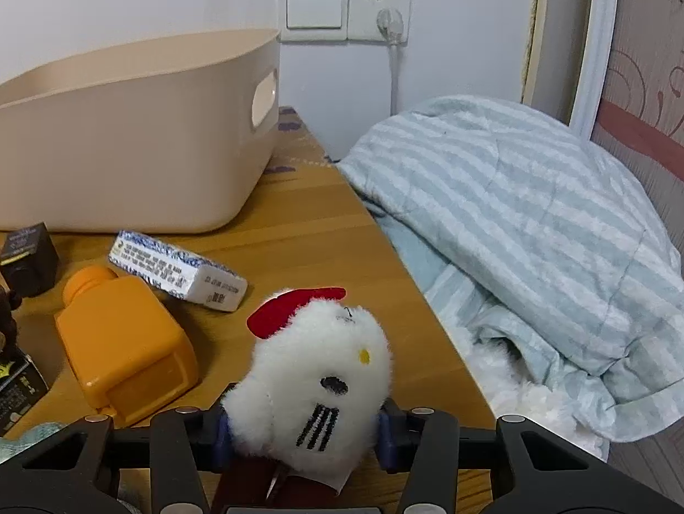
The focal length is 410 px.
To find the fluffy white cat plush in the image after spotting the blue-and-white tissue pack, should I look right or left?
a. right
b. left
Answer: a
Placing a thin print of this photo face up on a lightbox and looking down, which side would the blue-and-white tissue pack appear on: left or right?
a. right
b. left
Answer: b
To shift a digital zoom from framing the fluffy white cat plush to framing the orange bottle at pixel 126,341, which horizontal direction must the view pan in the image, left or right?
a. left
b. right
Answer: a
